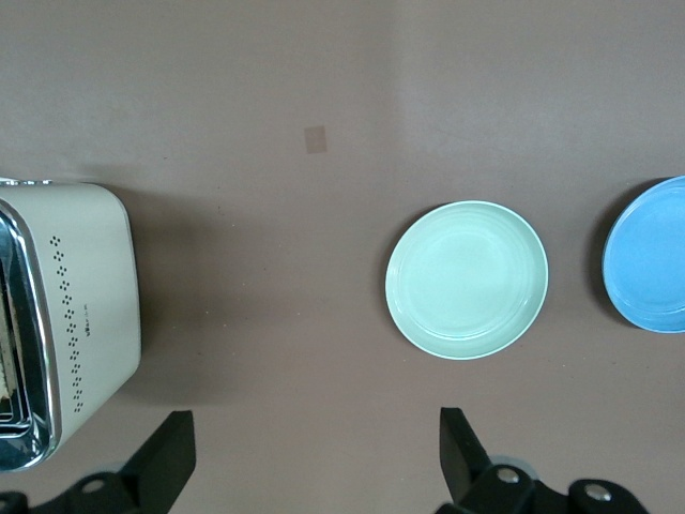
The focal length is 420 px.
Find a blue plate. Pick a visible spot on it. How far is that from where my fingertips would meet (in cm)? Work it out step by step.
Where the fingertips would meet: at (319, 418), depth ≈ 16.4 cm
Blue plate: at (643, 267), depth ≈ 51.4 cm
Ahead = object depth - fingertip depth = 51.4 - 16.4 = 35.0 cm
Right of the fingertips ≈ 38.3 cm
Down from the fingertips ≈ -5.5 cm
Distance = √(ahead² + right² + down²) = √(35.0² + 38.3² + (-5.5)²) = 52.2 cm
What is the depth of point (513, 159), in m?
0.492
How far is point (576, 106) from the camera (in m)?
0.482
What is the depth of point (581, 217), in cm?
50.9
